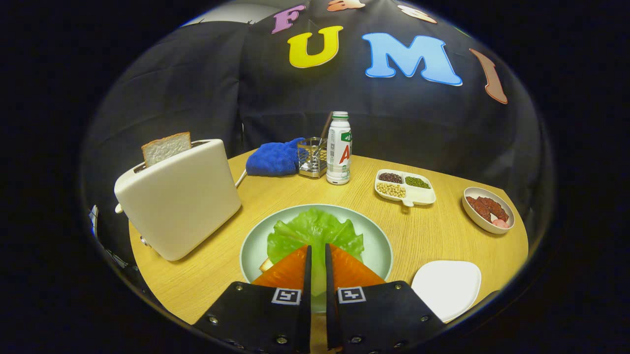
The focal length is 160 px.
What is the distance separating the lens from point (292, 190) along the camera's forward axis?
0.386 m

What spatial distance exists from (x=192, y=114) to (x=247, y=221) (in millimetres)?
903

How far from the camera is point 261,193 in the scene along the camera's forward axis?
0.362 m

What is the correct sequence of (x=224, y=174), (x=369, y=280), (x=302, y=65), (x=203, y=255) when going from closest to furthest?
(x=369, y=280) < (x=203, y=255) < (x=224, y=174) < (x=302, y=65)

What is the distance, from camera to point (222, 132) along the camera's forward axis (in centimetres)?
87.0

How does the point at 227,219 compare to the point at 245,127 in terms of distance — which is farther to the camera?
the point at 245,127

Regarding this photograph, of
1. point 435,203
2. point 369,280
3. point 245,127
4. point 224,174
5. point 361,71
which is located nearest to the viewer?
point 369,280

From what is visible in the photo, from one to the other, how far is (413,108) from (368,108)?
17.1 centimetres

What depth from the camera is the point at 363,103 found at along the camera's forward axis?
519mm

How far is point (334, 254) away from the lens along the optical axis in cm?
12.4

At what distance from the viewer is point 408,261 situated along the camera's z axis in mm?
184

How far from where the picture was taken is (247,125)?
90.2cm

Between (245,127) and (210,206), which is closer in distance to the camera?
(210,206)

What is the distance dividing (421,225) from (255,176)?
1.468 feet

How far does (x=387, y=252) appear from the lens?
0.179 metres

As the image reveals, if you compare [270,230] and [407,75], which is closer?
[270,230]

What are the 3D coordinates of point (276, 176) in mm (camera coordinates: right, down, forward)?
(-124, -22, 455)

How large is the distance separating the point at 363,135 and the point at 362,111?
107mm

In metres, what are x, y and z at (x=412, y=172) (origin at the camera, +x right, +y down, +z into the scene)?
(0.319, -0.044, 0.485)

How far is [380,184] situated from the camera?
1.245 ft

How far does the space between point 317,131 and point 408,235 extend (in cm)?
60.2

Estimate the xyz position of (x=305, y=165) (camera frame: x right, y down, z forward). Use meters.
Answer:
(-0.037, -0.055, 0.440)

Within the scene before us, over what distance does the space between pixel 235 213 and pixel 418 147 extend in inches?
23.95
